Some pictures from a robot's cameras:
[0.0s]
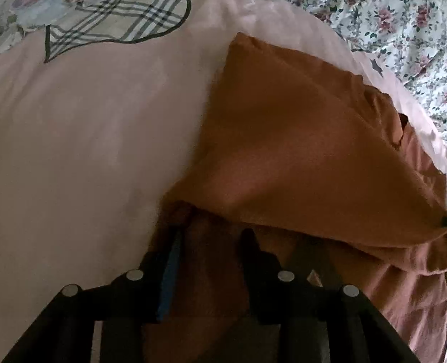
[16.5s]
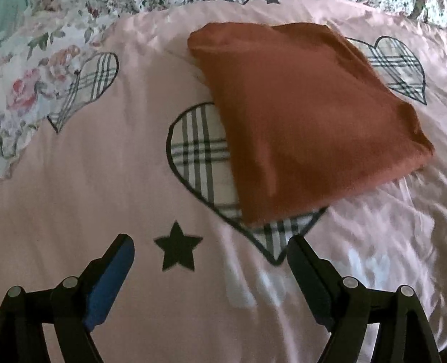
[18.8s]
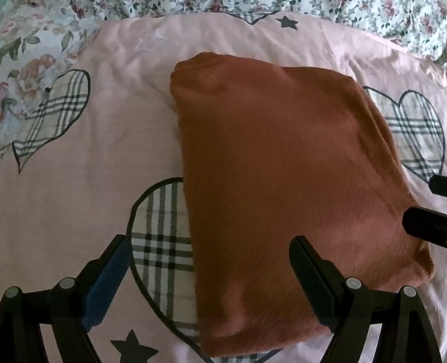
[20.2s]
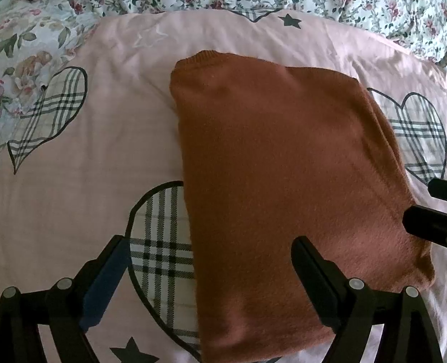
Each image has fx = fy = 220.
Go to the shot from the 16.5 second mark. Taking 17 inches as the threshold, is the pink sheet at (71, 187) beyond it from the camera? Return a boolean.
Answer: False
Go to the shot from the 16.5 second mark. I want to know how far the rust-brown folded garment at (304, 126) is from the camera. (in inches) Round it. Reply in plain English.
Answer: The distance between the lens and the rust-brown folded garment at (304, 126) is 8 inches.
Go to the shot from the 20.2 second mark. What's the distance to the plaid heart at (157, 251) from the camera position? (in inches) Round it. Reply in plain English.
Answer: Along the camera's viewing axis, the plaid heart at (157, 251) is 7 inches out.
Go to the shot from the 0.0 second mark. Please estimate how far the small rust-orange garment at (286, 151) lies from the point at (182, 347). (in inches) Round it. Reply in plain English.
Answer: The distance of the small rust-orange garment at (286, 151) from the point at (182, 347) is about 5 inches.
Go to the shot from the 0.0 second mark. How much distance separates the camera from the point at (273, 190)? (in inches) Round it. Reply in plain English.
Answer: The scene depth at the point at (273, 190) is 5 inches.
